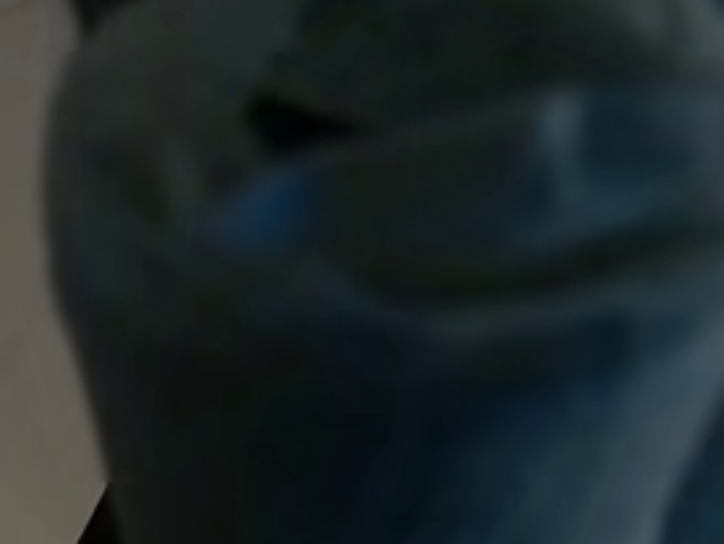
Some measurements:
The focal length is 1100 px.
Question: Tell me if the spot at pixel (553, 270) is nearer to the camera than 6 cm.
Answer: no

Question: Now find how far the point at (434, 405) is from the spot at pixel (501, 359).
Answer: The point at (434, 405) lies at a distance from the spot at pixel (501, 359) of about 0.6 cm.

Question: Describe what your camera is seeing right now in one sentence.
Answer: A dark, blurry close-up of something bluish-grey with soft, fold-like shapes fills most of the view, with a plain greyish-beige surface along the left side.

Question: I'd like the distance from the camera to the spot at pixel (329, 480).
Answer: The spot at pixel (329, 480) is at a depth of 9.1 cm.

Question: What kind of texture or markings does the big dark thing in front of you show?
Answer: It has soft, blurry fold-like ridges with lighter and darker bluish patches.

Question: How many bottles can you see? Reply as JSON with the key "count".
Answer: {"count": 0}

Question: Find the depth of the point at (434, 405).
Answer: Measured from the camera, the point at (434, 405) is 8.9 cm away.

